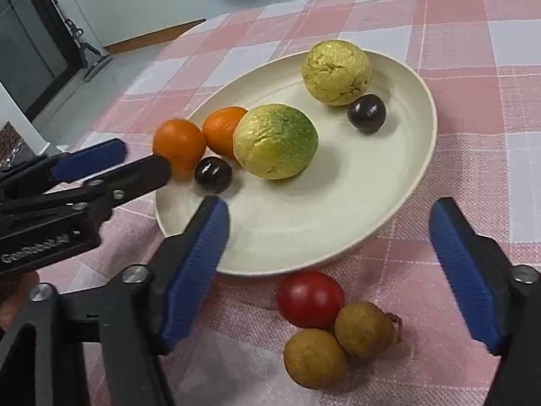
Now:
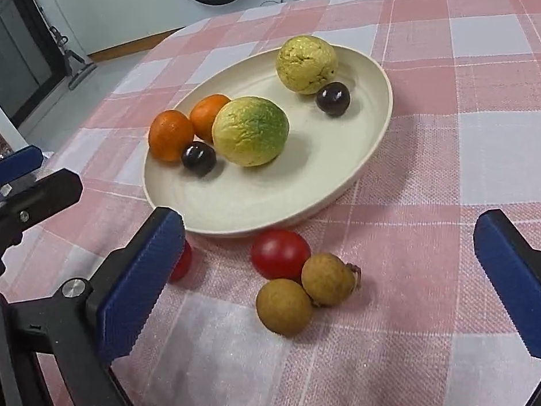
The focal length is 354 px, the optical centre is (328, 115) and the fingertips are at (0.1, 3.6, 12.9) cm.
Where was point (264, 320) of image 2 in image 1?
[292, 372]
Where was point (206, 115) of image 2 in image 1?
[221, 128]
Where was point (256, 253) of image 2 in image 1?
[282, 296]
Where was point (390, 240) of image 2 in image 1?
[433, 281]
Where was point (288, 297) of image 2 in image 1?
[320, 348]
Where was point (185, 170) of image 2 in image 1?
[199, 187]
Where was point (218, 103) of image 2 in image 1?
[234, 114]
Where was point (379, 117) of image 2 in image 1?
[420, 136]
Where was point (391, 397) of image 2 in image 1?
out of view
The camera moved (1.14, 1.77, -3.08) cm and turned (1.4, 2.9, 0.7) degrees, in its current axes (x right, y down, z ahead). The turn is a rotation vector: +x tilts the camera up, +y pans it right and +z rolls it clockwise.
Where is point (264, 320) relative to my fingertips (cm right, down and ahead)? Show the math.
In image 1: (292, 372)
Lens distortion: too large to triangulate
Depth by eye ≈ 15.6 cm
Right of the camera ≈ -3.3 cm
Down from the camera ≈ 10.4 cm
Offset = (right, down, depth) - fingertips = (-3.3, 10.4, 15.6) - (0.1, 3.6, 12.9) = (-3.4, 6.8, 2.7) cm
Between the fingers? no
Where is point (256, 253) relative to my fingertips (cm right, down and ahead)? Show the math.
In image 1: (282, 296)
Lens distortion: too large to triangulate
Depth by eye ≈ 18.4 cm
Right of the camera ≈ -4.0 cm
Down from the camera ≈ 7.7 cm
Offset = (right, down, depth) - fingertips = (-4.0, 7.7, 18.4) - (0.1, 3.6, 12.9) = (-4.1, 4.1, 5.5) cm
Between the fingers? no
